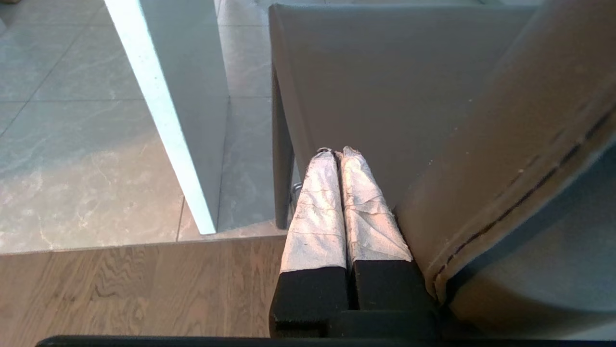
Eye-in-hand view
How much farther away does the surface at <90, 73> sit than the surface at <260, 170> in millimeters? 274 mm
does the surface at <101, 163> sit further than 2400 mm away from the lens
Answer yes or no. no
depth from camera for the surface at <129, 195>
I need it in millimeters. 904 mm
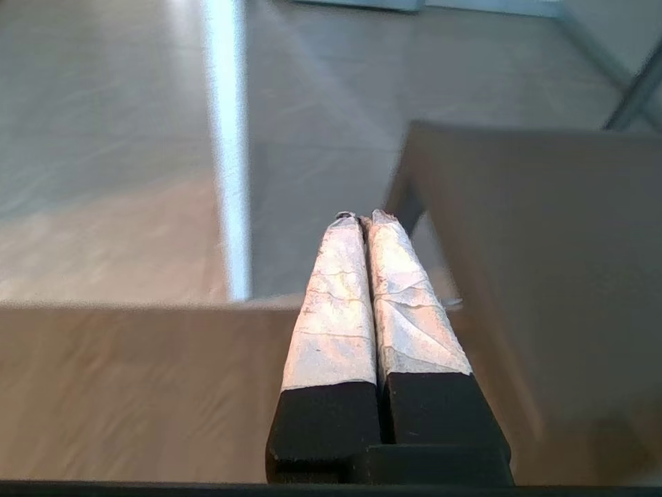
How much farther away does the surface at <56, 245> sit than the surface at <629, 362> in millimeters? 726 mm
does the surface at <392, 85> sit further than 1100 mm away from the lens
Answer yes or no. yes
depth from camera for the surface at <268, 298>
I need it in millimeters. 1047 mm
